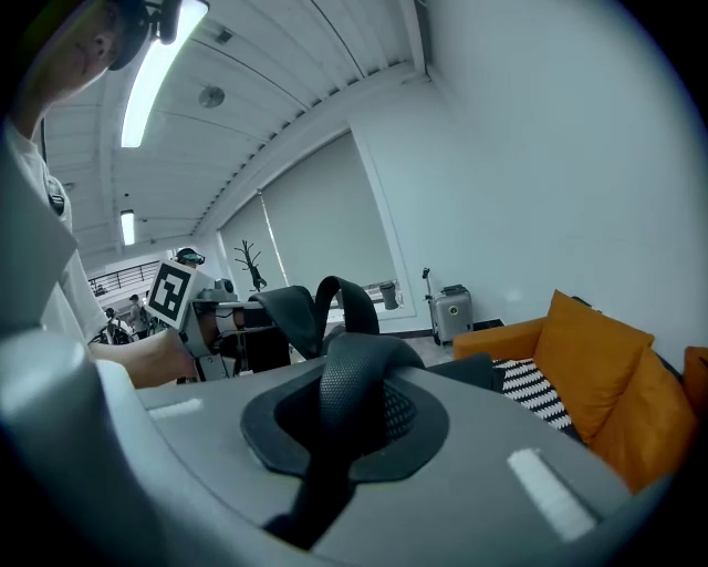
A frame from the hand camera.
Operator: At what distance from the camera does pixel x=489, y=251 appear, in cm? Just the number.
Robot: 129.9
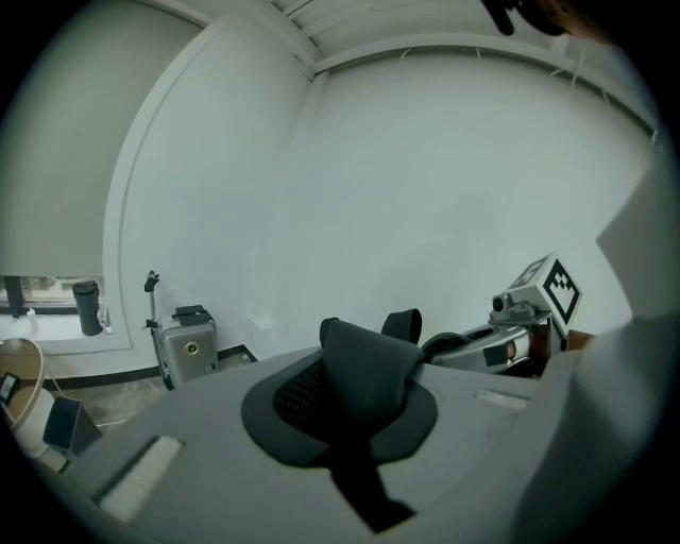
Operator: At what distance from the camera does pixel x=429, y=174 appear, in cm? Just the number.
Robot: 65.0
